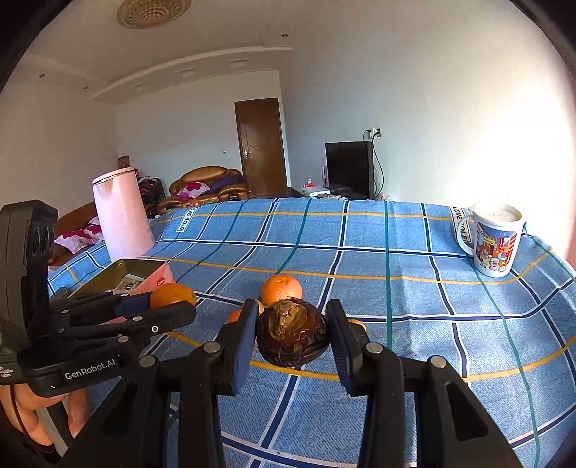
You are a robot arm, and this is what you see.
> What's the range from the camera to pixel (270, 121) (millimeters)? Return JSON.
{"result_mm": 3949}
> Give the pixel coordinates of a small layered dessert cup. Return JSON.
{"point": null}
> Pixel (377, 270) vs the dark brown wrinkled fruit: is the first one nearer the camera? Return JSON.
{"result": false}
